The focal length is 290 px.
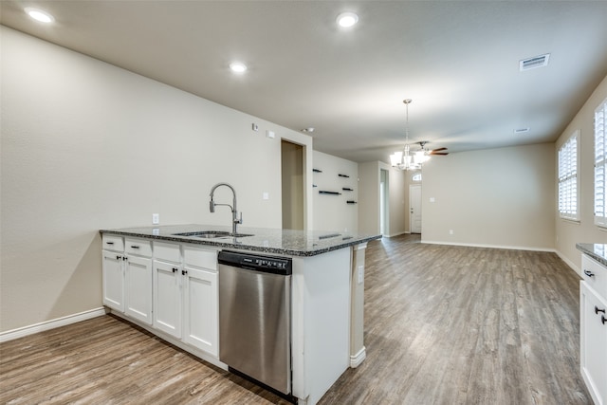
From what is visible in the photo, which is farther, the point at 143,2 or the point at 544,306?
the point at 544,306

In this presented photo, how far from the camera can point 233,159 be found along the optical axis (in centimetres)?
417

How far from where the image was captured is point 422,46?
2.56 meters

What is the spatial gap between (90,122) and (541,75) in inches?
186

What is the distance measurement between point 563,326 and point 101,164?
4683mm

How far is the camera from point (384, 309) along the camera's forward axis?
3.11 metres

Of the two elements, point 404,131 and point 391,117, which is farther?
point 404,131

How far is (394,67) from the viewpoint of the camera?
9.70 feet

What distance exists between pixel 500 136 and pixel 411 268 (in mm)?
3469

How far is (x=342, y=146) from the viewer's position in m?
6.91

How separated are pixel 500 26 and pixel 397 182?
344 inches

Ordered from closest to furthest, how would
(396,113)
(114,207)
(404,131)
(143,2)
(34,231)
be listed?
(143,2), (34,231), (114,207), (396,113), (404,131)

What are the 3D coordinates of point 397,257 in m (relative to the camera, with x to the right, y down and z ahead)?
(2.01, 1.17, 6.09)

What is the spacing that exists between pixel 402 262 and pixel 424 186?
3.53 metres

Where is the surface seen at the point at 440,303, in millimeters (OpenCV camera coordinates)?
(1587, 1164, 3316)

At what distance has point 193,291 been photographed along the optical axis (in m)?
2.05

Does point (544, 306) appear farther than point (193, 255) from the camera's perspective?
Yes

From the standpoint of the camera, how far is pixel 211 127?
3898 mm

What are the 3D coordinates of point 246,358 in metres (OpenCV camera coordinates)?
(-0.35, 0.96, 1.75)

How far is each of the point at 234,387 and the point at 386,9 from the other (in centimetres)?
276

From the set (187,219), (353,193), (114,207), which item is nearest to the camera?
(114,207)

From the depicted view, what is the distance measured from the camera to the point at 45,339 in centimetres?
237

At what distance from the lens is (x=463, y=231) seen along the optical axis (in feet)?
25.4
